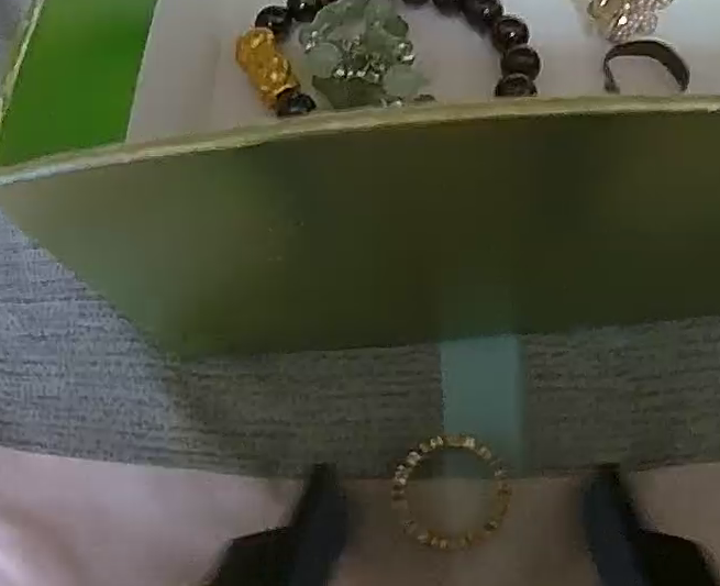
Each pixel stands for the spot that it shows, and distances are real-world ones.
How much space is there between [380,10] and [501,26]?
31 millimetres

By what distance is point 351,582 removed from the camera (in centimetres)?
11.8

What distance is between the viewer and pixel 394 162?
0.073 m

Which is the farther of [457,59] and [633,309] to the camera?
[457,59]

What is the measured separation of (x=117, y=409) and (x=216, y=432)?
2.4cm

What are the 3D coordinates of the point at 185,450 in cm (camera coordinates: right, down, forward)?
(-3.6, 3.1, 13.2)

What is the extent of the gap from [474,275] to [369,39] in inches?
3.15

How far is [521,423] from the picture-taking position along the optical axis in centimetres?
12.5

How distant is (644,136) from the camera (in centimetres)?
6.8

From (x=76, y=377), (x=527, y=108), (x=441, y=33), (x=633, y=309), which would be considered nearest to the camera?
(x=527, y=108)

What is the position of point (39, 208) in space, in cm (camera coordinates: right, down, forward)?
(-4.1, -1.1, 8.0)

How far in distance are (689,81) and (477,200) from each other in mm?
102

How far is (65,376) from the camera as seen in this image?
14.3 cm

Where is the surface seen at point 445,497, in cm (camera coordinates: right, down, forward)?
(1.5, 3.8, 12.2)

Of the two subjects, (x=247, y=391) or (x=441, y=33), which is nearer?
(x=247, y=391)

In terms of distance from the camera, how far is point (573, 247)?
9.4 cm

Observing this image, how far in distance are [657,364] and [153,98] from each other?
11.5cm

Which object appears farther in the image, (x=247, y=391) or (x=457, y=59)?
(x=457, y=59)

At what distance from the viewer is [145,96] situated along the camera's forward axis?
12.6 centimetres

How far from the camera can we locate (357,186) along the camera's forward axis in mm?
78

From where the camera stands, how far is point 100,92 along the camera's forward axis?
0.350ft

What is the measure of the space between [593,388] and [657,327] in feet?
0.063

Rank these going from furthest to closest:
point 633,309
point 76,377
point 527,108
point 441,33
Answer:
point 441,33
point 76,377
point 633,309
point 527,108
